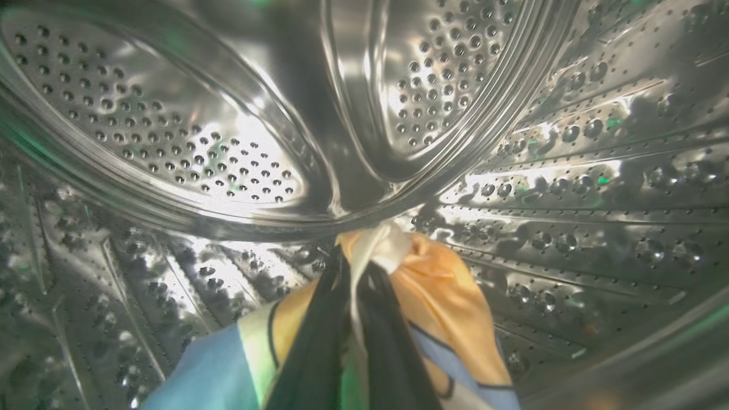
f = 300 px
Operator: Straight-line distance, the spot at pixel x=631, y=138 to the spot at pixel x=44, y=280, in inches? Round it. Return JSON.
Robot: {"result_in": 16}
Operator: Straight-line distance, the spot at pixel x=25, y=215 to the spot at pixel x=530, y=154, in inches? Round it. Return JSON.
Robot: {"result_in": 16}
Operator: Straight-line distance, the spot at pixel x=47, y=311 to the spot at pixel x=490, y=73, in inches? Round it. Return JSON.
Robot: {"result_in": 15}
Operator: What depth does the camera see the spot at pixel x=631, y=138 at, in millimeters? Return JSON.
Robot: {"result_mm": 186}
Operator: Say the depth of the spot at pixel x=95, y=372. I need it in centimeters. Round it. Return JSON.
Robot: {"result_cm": 19}
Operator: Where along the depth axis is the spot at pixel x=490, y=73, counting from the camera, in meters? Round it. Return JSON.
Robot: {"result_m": 0.25}
